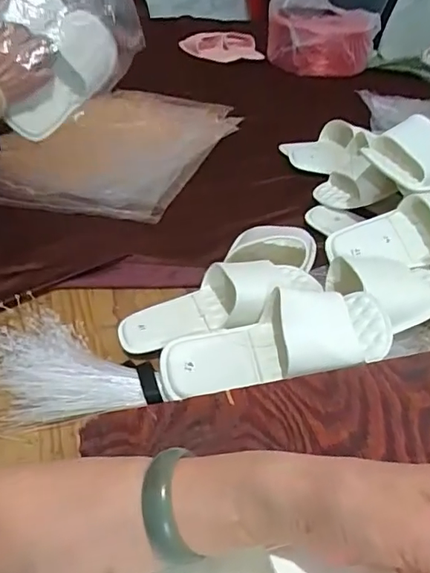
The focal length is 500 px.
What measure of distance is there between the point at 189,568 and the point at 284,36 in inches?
63.03

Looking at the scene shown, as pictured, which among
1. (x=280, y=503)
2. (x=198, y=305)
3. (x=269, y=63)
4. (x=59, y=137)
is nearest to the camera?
(x=280, y=503)

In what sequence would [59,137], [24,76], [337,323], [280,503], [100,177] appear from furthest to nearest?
[59,137]
[100,177]
[24,76]
[337,323]
[280,503]

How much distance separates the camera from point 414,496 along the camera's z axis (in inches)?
8.69

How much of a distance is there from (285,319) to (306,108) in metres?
1.22

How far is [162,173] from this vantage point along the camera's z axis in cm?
88.6

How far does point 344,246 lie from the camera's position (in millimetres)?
669

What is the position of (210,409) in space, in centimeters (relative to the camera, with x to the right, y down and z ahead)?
(-0.4, 10.5, 42.3)

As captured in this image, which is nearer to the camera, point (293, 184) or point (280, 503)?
point (280, 503)

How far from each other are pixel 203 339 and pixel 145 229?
0.29 meters

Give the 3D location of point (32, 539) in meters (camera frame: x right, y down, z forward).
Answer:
(-0.102, 0.143, 0.283)

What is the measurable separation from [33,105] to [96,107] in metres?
0.24

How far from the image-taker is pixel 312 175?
889 mm

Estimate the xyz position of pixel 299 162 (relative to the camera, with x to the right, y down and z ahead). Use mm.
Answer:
(155, -224, 924)

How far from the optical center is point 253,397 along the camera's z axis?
0.43 meters

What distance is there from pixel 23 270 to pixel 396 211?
498 mm

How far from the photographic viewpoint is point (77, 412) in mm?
466

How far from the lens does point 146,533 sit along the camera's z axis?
281 mm

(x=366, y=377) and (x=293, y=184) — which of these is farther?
(x=293, y=184)

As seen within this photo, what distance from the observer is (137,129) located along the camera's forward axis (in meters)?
1.06

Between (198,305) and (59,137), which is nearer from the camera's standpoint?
(198,305)

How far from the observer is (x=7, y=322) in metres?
0.56

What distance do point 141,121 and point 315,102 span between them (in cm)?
68.4
